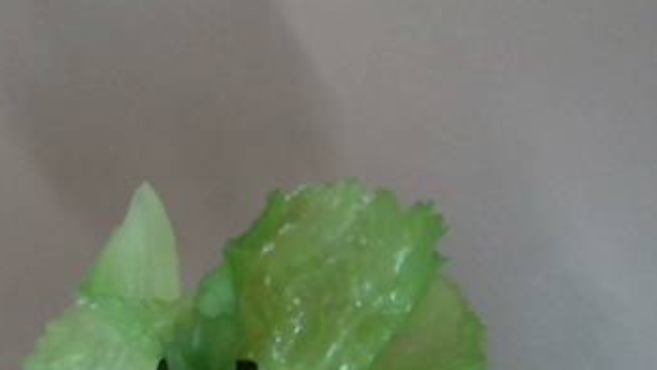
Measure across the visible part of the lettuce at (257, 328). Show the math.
Real span ≈ 11.1 cm
Endpoints: (48, 328), (482, 328)
Span in the image = 482 - 48 = 434 px
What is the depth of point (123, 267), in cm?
19.3
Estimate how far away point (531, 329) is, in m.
0.31
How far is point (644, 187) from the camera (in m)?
0.29
